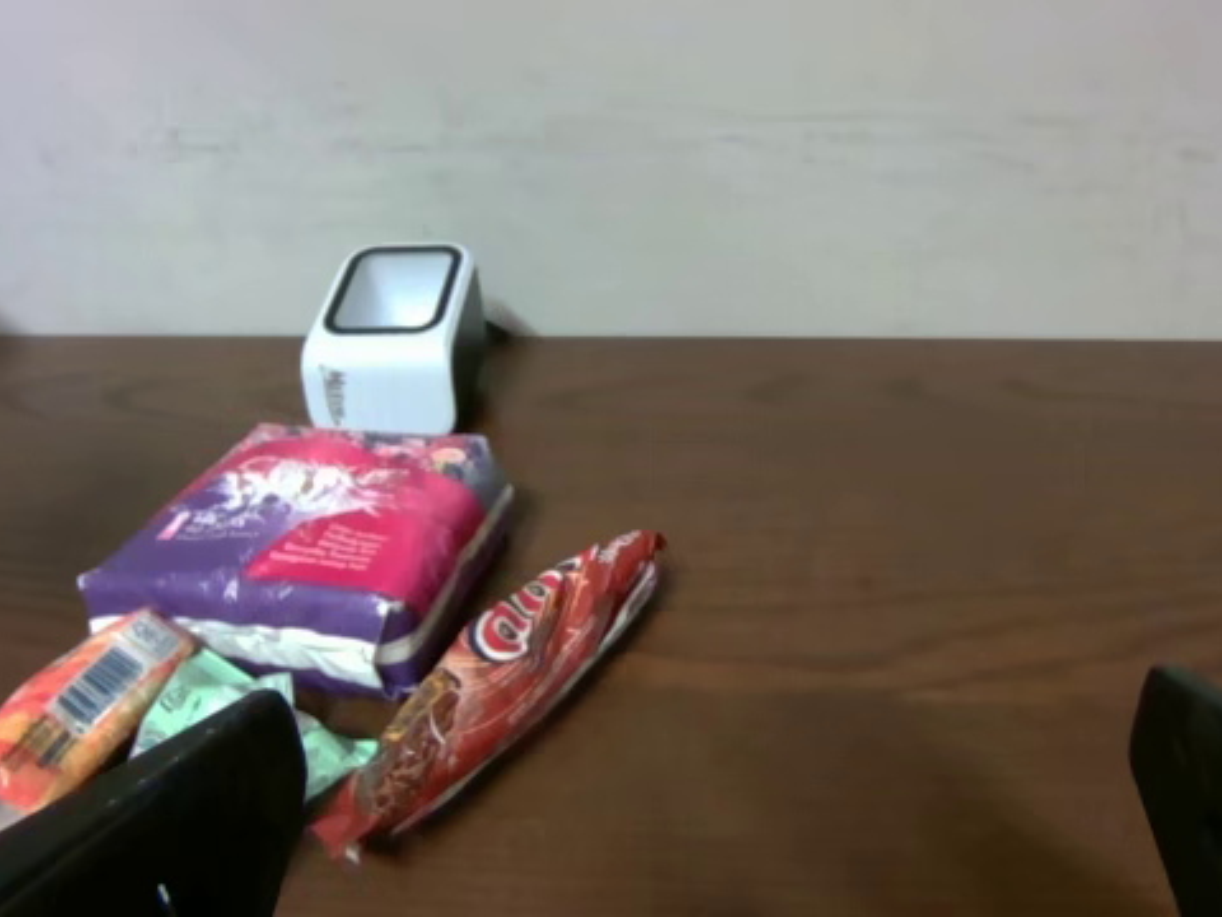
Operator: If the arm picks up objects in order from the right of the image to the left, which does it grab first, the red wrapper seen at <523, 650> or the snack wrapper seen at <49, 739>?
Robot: the red wrapper
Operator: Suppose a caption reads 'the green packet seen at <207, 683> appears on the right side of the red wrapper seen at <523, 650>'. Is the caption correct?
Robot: no
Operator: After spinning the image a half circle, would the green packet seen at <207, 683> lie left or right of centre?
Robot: right
